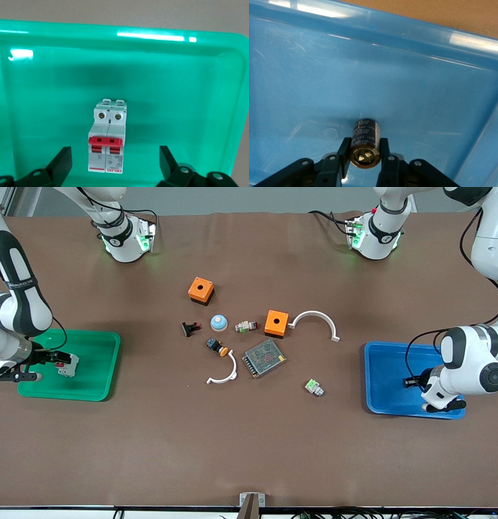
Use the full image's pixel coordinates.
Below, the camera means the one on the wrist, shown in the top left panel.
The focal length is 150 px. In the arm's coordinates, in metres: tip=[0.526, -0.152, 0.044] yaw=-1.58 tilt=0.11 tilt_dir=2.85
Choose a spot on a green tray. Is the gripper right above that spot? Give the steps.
Green tray: at (47, 78)
Spot straight below the gripper: (115, 149)
Offset right in the image ~ -0.093 m
Offset up in the image ~ 0.072 m
Image right, in the arm's axes = (cos(yaw), sin(yaw)) = (cos(-1.58), sin(-1.58)) = (-0.009, -1.000)
Image up, in the arm's axes = (-sin(yaw), cos(yaw)) = (1.000, -0.009)
Move = offset right * image right + offset up * image up = -0.093 * (-0.009, -1.000) + 0.072 * (1.000, -0.009) = (0.073, 0.092) m
Target = tip + move = (0.526, -0.152) + (0.073, 0.092) = (0.599, -0.060) m
Length of the move = sqrt(0.073**2 + 0.092**2) = 0.117 m
Lined up (within 0.02 m)? 0.117 >= 0.02, so no
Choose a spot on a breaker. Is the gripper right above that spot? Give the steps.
Breaker: at (108, 136)
Spot straight below the gripper: (115, 149)
Offset right in the image ~ -0.005 m
Offset up in the image ~ 0.022 m
Image right, in the arm's axes = (cos(yaw), sin(yaw)) = (cos(-1.58), sin(-1.58)) = (-0.009, -1.000)
Image up, in the arm's axes = (-sin(yaw), cos(yaw)) = (1.000, -0.009)
Move = offset right * image right + offset up * image up = -0.005 * (-0.009, -1.000) + 0.022 * (1.000, -0.009) = (0.022, 0.005) m
Target = tip + move = (0.526, -0.152) + (0.022, 0.005) = (0.548, -0.147) m
Length of the move = sqrt(0.022**2 + 0.005**2) = 0.023 m
Lined up (within 0.02 m)? 0.023 >= 0.02, so no
